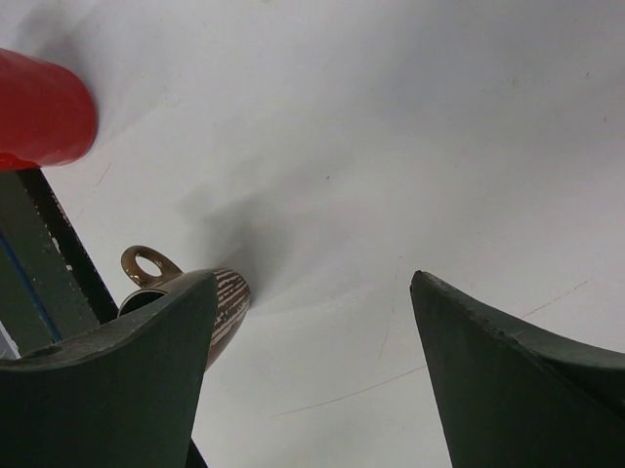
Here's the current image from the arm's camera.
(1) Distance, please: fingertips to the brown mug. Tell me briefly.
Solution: 14.1 cm from the fingertips.
